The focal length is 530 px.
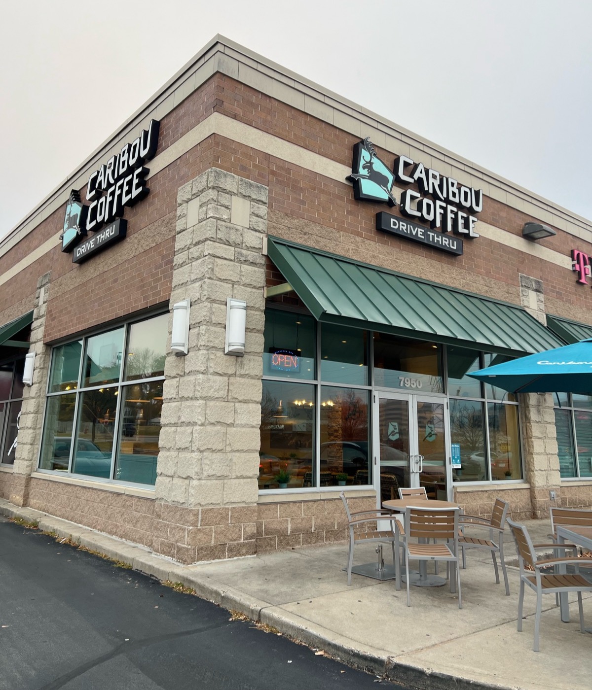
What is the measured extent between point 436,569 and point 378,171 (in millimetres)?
6867

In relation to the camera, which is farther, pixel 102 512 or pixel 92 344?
pixel 92 344

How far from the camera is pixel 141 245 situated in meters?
9.16

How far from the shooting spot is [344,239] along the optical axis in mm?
9180

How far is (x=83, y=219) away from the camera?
1121cm

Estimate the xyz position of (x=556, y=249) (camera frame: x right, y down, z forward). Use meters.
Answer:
(6.71, -2.47, 13.57)

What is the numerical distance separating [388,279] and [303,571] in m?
5.09

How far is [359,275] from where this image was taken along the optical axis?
8.79 meters

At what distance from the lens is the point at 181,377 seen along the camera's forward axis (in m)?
7.50

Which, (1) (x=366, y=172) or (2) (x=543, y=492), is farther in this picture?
(2) (x=543, y=492)

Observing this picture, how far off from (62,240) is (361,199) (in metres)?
6.90

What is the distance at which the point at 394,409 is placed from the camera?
9539mm

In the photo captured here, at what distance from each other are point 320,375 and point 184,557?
11.4 ft

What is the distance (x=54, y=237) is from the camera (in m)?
12.8

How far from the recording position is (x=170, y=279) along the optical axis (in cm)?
821

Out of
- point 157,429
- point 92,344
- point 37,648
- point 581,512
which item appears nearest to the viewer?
point 37,648

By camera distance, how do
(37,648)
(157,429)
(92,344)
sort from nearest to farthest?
(37,648)
(157,429)
(92,344)

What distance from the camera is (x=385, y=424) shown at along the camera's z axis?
9375 millimetres

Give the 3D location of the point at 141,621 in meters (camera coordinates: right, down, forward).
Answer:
(-1.47, 2.64, 5.01)

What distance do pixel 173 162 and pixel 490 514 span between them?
28.9ft

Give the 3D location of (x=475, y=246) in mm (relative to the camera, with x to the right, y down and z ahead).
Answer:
(3945, -2170, 11547)

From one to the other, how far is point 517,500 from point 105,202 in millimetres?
10308

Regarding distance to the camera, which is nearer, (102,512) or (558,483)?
(102,512)
